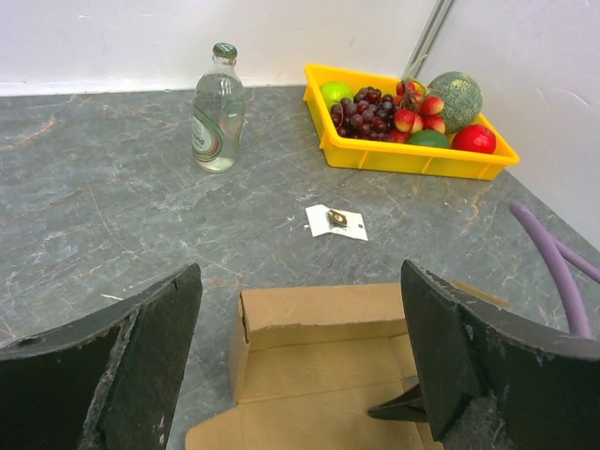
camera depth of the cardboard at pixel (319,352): 38.3 cm
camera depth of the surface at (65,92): 55.9 cm
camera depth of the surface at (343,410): 35.0 cm
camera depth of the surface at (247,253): 44.5 cm
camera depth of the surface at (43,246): 38.4 cm
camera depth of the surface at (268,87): 72.4 cm
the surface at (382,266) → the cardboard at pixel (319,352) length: 15.7 cm
